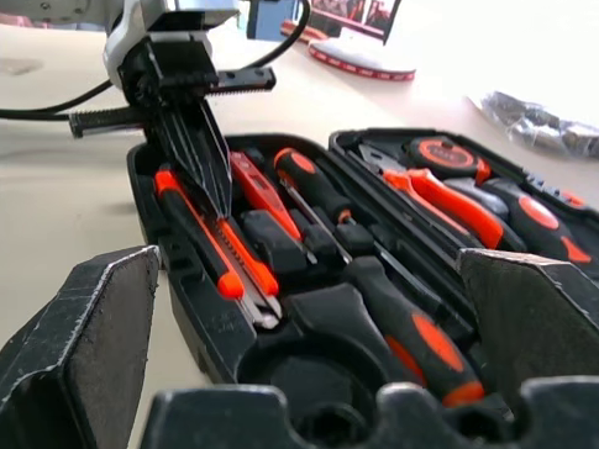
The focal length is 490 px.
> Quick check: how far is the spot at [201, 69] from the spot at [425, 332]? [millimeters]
approx 182 mm
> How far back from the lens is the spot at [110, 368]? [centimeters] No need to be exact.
Roughly 7 cm.
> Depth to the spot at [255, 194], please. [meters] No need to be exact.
0.29 m.
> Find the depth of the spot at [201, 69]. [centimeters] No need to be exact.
Roughly 27 cm.
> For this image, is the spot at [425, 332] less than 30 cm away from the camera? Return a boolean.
true
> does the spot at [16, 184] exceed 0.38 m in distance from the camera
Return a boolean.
false
